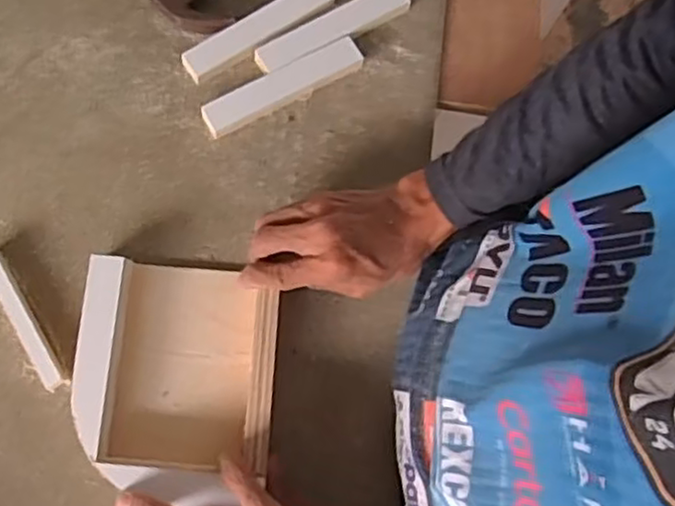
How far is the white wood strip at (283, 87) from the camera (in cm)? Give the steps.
Opposite edges: (204, 125), (359, 48)
Physical size ≈ 15.4 cm
Size in the image = √((359 − 204)² + (125 − 48)²) = 173 px
Focal length ≈ 690 px
Depth = focal length × physical size ÷ size in the image = 690 × 15.4 ÷ 173 = 61.4 cm
